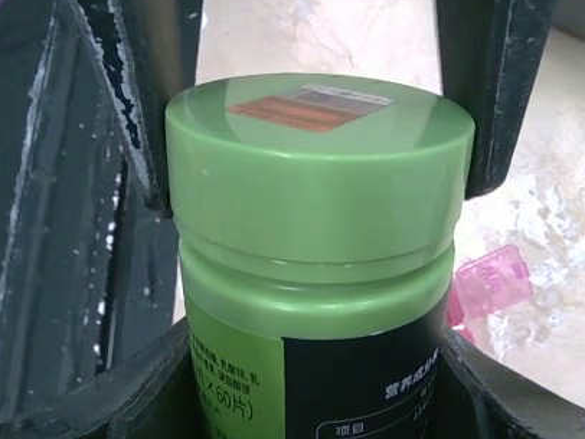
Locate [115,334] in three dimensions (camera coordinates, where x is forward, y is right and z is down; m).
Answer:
(0.329, -0.102, 0.067)

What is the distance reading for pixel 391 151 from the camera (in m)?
0.076

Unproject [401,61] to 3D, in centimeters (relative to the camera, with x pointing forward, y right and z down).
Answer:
(36.6, 7.0, -10.1)

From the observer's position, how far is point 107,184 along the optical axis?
358mm

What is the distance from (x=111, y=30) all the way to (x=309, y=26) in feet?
1.057

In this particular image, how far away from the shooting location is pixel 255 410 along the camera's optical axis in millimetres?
94

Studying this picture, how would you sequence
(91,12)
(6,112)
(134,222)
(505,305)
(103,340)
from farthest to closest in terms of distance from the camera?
1. (6,112)
2. (134,222)
3. (103,340)
4. (505,305)
5. (91,12)

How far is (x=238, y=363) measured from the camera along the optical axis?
9.1cm

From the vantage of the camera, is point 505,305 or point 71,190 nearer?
point 505,305

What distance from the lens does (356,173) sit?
0.075 metres

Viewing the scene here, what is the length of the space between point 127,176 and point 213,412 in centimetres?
28.5

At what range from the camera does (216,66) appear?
0.382 m

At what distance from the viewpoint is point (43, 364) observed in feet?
1.054

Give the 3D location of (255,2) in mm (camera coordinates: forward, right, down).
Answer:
(396, -25, -148)

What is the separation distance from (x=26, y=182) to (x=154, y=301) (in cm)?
11.4

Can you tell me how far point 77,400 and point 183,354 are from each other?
0.082 ft

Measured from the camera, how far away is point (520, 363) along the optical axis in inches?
11.57

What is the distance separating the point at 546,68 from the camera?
0.352 m

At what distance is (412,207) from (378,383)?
31 millimetres

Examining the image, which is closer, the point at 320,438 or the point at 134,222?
the point at 320,438

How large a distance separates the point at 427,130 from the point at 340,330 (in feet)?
0.108

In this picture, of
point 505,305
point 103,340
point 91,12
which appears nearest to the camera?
point 91,12

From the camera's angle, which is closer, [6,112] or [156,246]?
[156,246]
